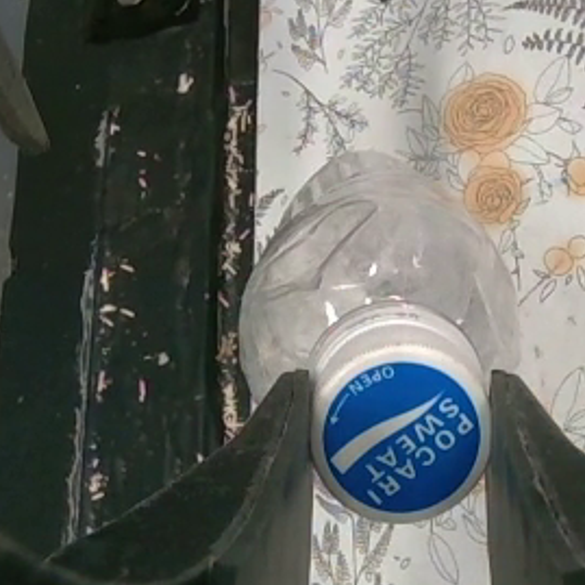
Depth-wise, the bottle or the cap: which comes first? the cap
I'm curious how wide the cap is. approximately 2.6 cm
